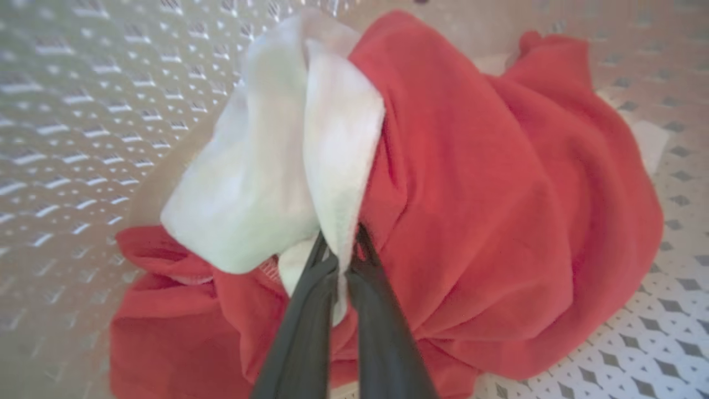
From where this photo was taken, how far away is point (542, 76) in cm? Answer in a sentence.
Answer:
Point (542, 76) appears at a camera distance of 11.3 cm.
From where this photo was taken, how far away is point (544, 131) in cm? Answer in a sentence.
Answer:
Point (544, 131) appears at a camera distance of 10.3 cm.
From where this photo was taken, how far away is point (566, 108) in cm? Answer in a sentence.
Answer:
Point (566, 108) appears at a camera distance of 10.8 cm.
